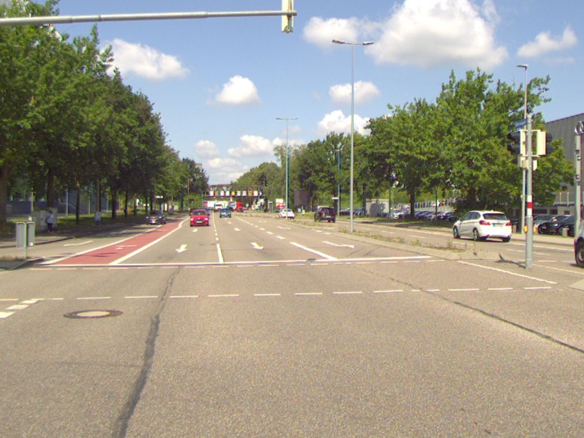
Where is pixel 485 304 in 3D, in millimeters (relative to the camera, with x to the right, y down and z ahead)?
(3060, 1291, 9617)

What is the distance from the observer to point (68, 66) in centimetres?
3555

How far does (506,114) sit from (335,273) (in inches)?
1489

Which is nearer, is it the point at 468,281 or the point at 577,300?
the point at 577,300

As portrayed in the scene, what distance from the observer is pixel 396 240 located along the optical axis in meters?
22.7

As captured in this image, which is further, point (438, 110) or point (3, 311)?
point (438, 110)

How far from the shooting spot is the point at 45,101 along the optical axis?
111ft

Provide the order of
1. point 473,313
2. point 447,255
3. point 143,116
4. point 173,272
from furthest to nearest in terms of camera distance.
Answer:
point 143,116, point 447,255, point 173,272, point 473,313

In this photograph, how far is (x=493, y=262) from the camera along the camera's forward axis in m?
15.7

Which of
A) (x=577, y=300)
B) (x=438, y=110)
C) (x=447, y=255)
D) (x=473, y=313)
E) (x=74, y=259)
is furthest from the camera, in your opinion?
(x=438, y=110)

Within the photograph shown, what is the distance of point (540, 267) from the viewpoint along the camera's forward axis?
570 inches

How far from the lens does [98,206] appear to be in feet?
214

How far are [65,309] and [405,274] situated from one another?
7.32 meters

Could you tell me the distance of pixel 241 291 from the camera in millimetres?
11428

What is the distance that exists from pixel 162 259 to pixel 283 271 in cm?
578

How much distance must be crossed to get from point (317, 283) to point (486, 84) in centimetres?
4023

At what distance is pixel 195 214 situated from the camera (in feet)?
177

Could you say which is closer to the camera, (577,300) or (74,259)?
(577,300)

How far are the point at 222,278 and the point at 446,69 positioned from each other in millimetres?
39853

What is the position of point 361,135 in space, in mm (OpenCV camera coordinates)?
(7009, -8112, 60882)

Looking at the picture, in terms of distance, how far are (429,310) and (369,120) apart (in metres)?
51.8

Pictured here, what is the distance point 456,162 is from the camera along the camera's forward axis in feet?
148

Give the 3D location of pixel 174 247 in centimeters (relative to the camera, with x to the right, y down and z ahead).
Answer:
(-474, 110, 2422)
